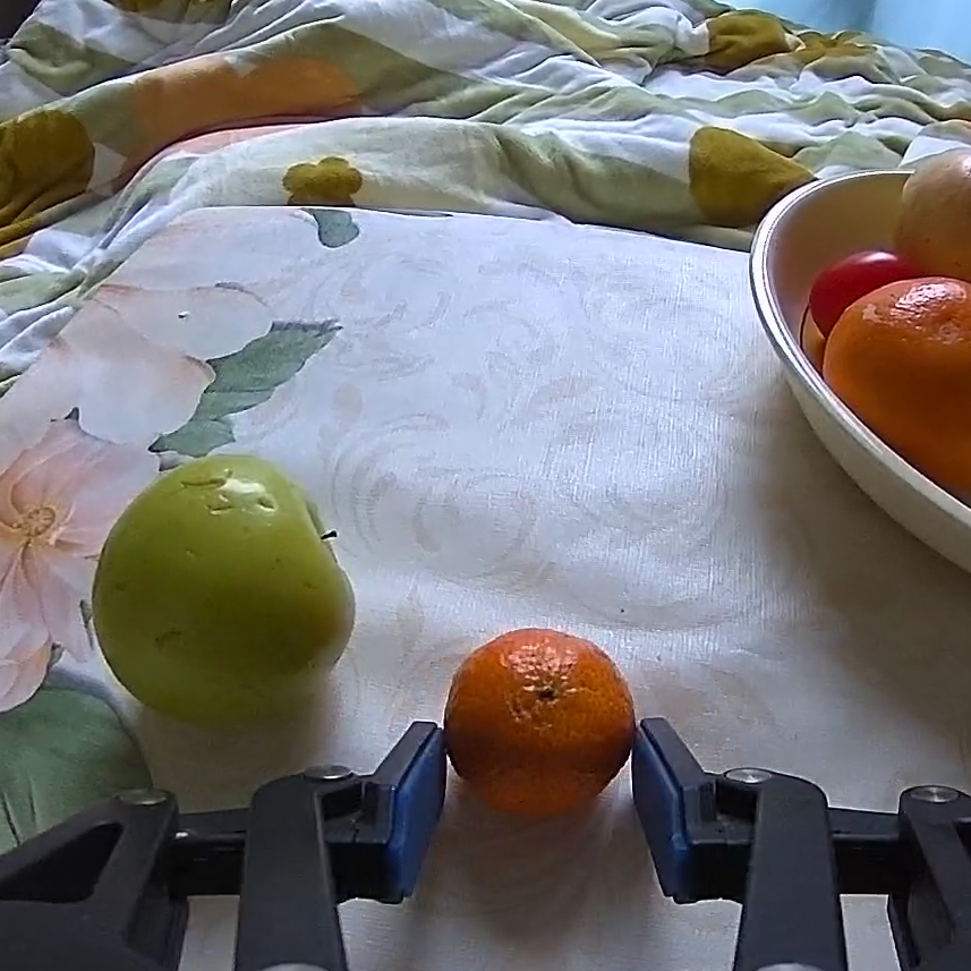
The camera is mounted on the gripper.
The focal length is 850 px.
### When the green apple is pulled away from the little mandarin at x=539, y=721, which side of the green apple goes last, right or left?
right

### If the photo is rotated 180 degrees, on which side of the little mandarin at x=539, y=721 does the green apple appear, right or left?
right

